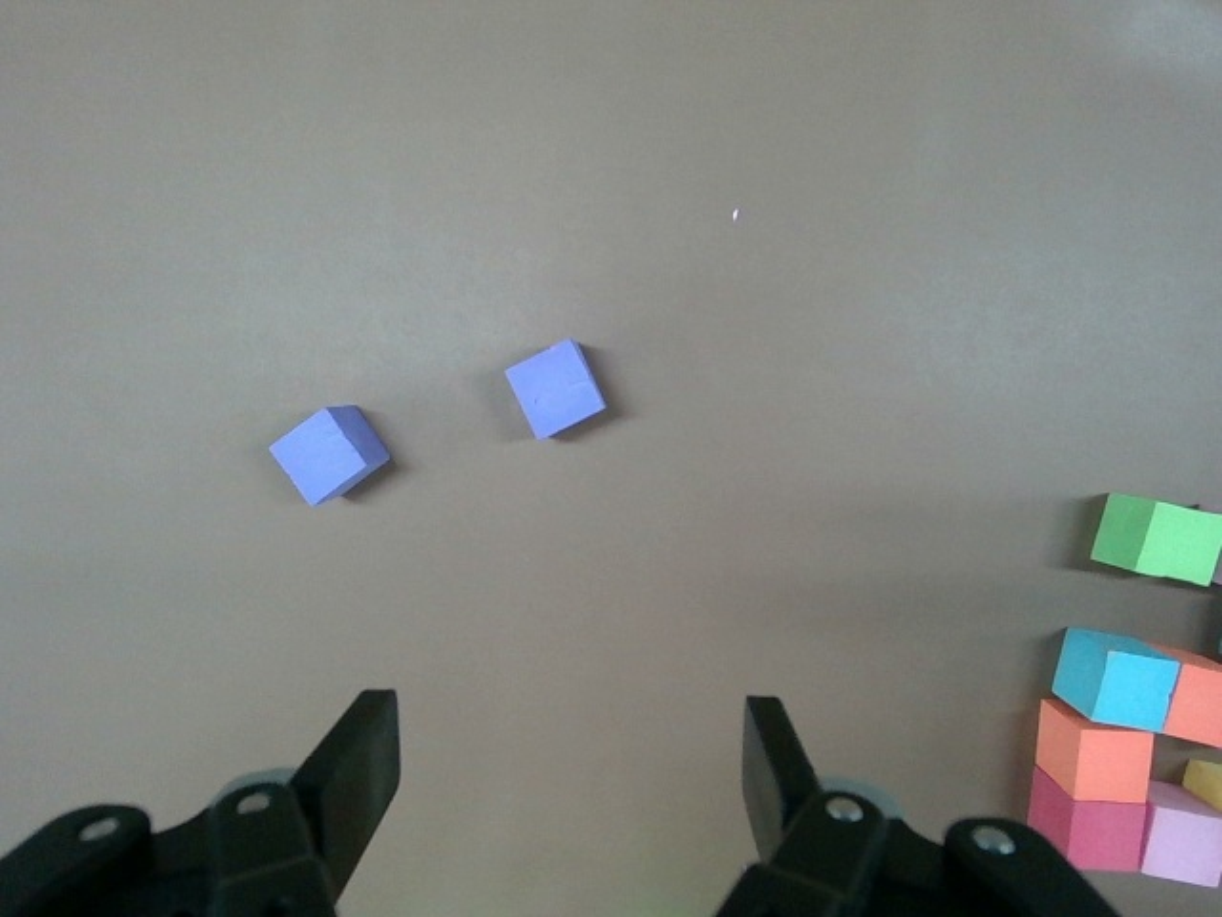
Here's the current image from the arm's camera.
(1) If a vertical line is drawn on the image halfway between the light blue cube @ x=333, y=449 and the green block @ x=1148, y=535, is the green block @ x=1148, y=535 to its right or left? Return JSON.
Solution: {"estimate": "right"}
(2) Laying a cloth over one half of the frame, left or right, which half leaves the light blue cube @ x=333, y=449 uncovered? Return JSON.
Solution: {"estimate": "right"}
